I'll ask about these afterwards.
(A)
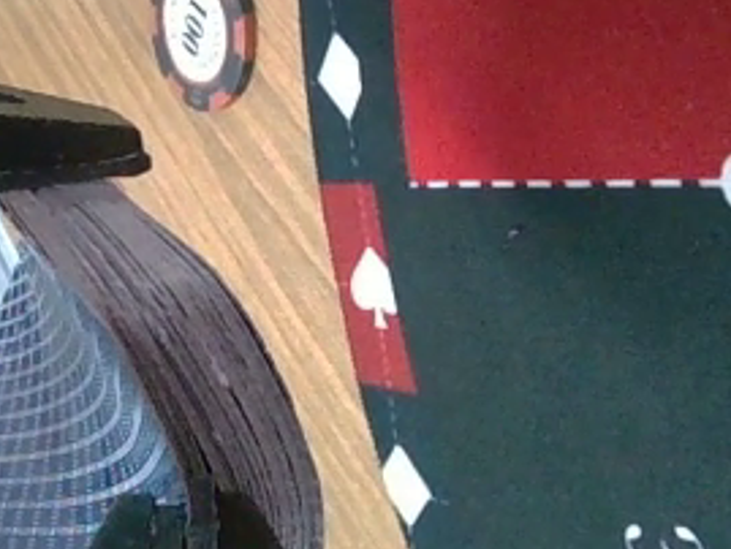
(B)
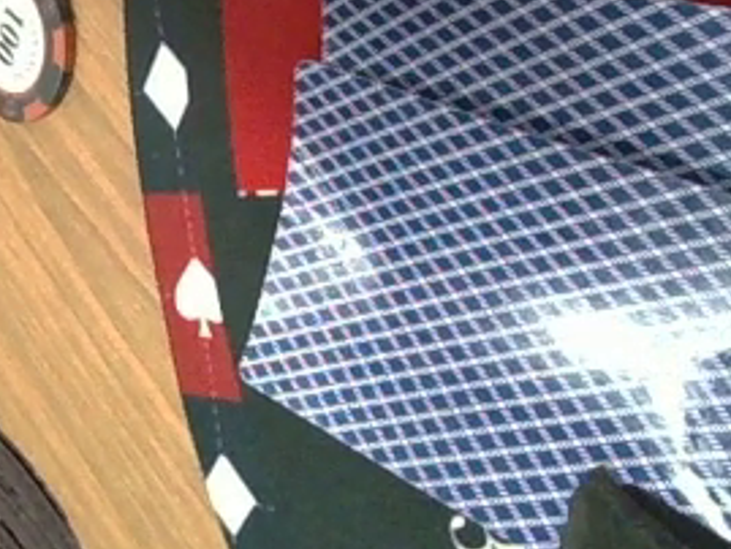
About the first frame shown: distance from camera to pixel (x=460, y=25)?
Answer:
~18.3 centimetres
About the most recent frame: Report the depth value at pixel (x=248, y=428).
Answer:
~21.3 centimetres
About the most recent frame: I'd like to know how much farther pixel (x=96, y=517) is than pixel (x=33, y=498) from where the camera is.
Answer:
~16.5 centimetres
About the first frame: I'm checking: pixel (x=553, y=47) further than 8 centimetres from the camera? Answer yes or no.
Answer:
yes
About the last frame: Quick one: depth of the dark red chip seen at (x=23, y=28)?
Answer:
~22.5 centimetres
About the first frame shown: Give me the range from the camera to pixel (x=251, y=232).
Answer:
~25.1 centimetres
